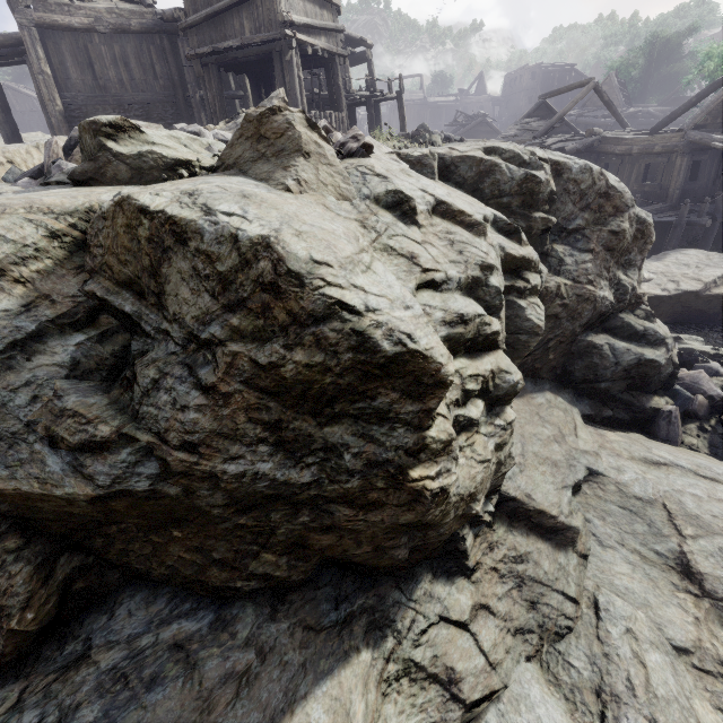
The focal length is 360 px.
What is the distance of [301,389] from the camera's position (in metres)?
2.56

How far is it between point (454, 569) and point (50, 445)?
434cm

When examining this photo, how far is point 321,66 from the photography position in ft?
43.7

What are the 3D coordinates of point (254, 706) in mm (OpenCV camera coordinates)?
(-897, 2901, 3039)

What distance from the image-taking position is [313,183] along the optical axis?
137 inches

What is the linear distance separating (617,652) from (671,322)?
13.9 m

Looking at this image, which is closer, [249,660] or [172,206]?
[172,206]

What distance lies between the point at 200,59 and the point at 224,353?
13816 mm

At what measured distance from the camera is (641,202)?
1884 cm

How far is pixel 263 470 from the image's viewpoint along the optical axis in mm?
2701

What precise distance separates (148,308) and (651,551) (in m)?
7.19

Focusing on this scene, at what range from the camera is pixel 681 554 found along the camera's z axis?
17.0 ft

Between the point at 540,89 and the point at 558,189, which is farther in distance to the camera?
the point at 540,89

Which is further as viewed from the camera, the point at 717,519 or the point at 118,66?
the point at 118,66

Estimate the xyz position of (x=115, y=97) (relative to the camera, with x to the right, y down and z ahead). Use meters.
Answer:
(-10.73, -11.52, 15.78)

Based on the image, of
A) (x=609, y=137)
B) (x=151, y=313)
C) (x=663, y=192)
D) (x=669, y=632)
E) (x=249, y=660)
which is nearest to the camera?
(x=151, y=313)

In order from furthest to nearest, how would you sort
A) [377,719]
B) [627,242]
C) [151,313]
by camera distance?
[627,242] > [377,719] > [151,313]

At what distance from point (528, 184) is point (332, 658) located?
7357 millimetres

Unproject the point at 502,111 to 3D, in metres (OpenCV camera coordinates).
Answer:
(21.48, -38.22, 55.22)

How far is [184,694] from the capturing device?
294 centimetres

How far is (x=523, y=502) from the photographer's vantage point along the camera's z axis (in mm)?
5078

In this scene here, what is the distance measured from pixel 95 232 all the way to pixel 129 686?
3.69 m

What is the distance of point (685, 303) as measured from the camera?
12.8 m
